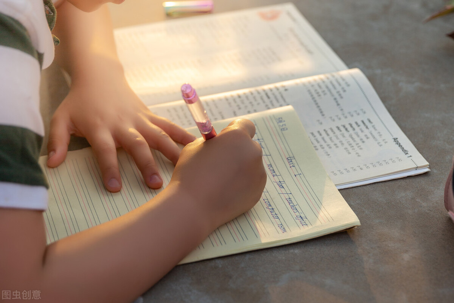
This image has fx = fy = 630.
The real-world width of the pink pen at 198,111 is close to one centimetre.
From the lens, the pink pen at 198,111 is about forty-nine centimetres away.
